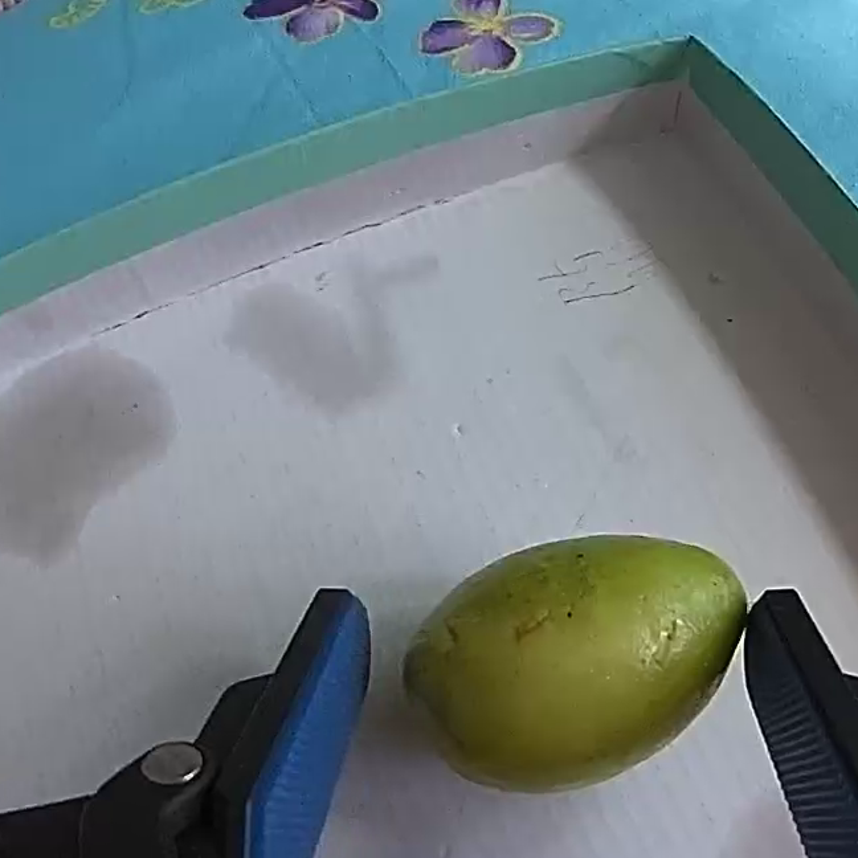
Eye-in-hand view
Query: If the green fruit seen at [566, 662] were slid straight up to the top edge of the photo, would it still be in the left half?
Result: No.
Query: Swinging the camera left or right would put the green fruit seen at [566, 662] closer to the centre of view. Which is it?
Result: Right.
